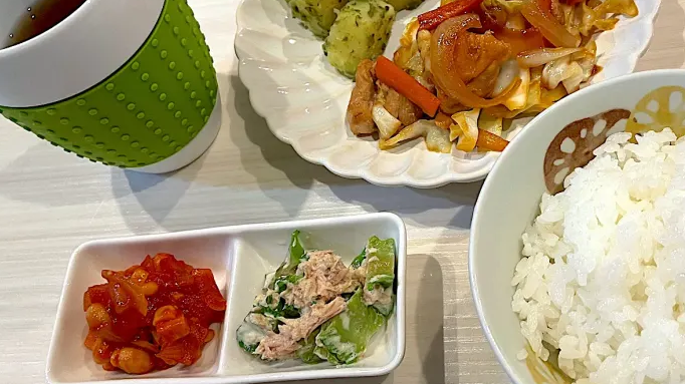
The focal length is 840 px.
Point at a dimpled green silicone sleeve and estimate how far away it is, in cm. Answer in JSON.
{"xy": [137, 98], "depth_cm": 31.3}
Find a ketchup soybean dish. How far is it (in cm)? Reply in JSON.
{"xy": [152, 315], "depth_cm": 31.1}
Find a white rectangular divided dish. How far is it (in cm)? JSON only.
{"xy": [237, 288], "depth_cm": 32.1}
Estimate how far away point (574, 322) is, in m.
0.27
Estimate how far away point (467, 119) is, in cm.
33.9
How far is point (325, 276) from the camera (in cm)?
30.7
